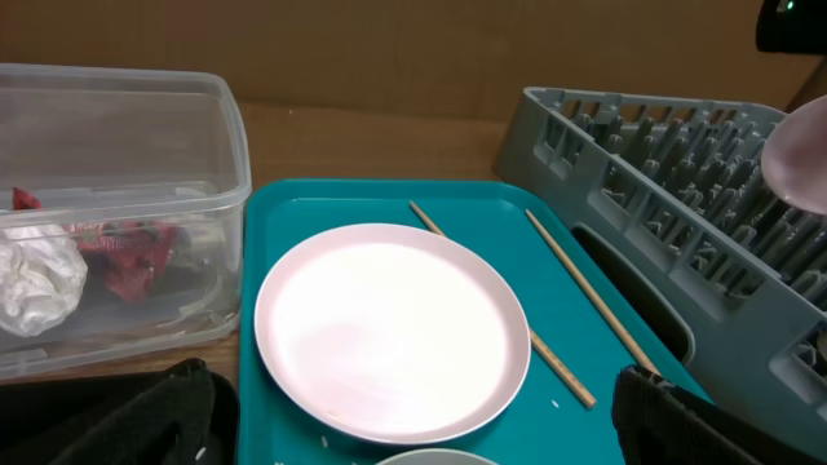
Give the straight-line distance between the plate near <394, 341> and the tool tip. Give it in inches. approx. 7.7 inches
Quick one: lateral offset from the jaws to the grey dish rack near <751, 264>? Give it in inches. right 8.8 inches
20 inches forward along the gripper axis — would that still leave it short of the grey dish rack? Write 1 for yes and 0 for no. 0
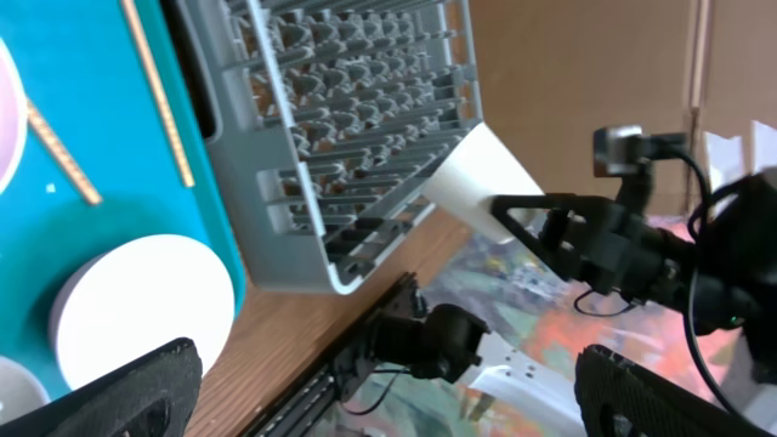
Give the straight-line distance between the white cup near <481, 174> and the tool tip. Give it in inches. approx. 9.1 inches
Quick one: lateral offset from the jaws to the grey dish rack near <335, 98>? Give it in inches. left 2.6 inches
30 inches forward along the gripper axis — would that still leave it short of the grey dish rack? Write 1 for yes and 0 for no. 0
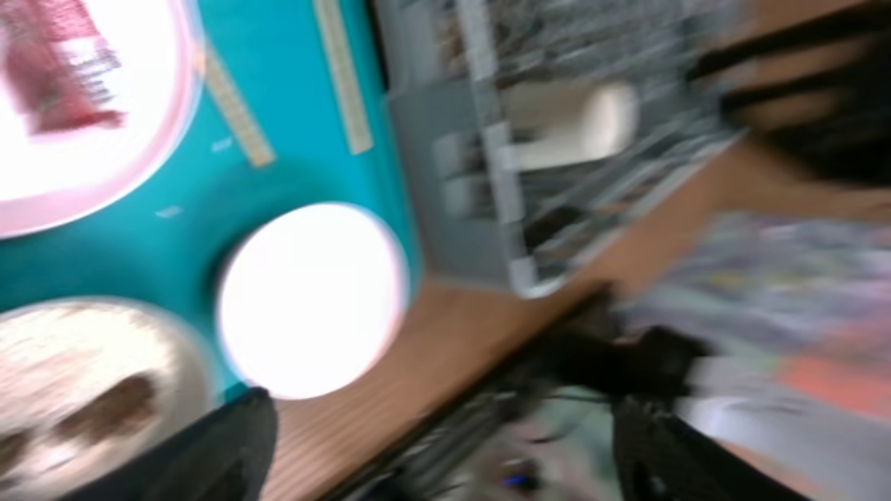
Give the straight-line distance between the grey dish rack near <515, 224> and the tool tip. Give it in inches. approx. 8.9 inches
